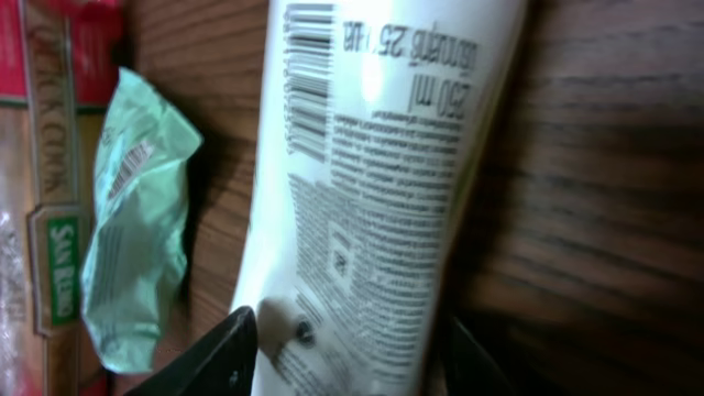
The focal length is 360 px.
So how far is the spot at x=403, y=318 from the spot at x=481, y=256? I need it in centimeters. 3 cm
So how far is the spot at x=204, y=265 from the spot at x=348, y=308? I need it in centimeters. 12 cm
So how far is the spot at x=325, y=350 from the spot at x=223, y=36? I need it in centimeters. 13 cm
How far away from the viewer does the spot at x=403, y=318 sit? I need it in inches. 3 in
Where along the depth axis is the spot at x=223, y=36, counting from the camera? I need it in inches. 6 in
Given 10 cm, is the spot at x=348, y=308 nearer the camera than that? yes
